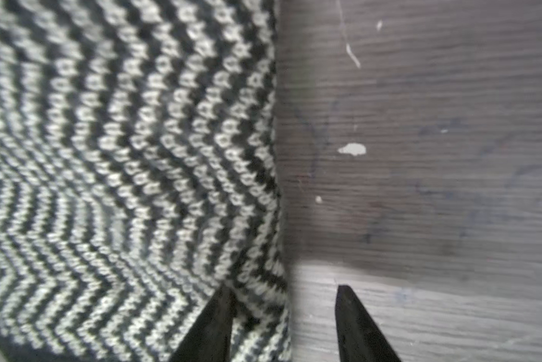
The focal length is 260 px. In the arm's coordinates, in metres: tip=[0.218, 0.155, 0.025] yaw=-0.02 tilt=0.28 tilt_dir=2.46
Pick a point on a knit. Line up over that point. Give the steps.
Knit: pixel (94, 118)
Spot straight below the gripper: (304, 264)
Offset right in the picture ≈ -0.058 m
Offset up in the picture ≈ 0.062 m
Picture right, in the arm's axes = (cos(yaw), sin(yaw)) = (cos(-0.02), sin(-0.02)) = (1.000, -0.020)
Picture up, in the arm's axes = (-sin(yaw), cos(yaw)) = (0.020, 1.000)
Move = offset right × picture right + offset up × picture up = -0.058 × (1.000, -0.020) + 0.062 × (0.020, 1.000) = (-0.057, 0.063) m
New position = tip + move = (0.218, 0.155) + (-0.057, 0.063) = (0.161, 0.218) m
Length of the move = √((-0.057)² + 0.063²) = 0.085 m
Lined up to begin with (within 0.02 m)? 0.085 ≥ 0.02, so no
